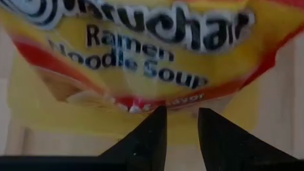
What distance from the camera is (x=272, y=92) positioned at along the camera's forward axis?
0.171m

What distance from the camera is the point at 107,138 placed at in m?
0.176

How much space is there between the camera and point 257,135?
16.9 cm

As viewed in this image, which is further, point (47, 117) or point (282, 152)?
point (47, 117)

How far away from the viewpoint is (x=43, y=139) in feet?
0.588

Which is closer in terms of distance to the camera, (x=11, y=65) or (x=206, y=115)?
(x=206, y=115)

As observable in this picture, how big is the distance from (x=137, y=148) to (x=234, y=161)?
0.030 m

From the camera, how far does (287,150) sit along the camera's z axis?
16.6cm

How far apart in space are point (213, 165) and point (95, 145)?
117 millimetres

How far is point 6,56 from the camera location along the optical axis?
18.9cm

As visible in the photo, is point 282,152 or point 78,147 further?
point 78,147

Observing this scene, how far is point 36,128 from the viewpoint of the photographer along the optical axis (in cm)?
18.1

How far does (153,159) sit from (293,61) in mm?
169

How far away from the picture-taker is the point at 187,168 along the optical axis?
6.68 inches

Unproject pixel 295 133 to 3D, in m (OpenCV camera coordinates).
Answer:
(0.119, 0.040, 0.166)

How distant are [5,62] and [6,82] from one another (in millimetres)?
18

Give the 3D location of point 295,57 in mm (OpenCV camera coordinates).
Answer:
(123, -24, 172)

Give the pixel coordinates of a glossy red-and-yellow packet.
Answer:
[151, 33]
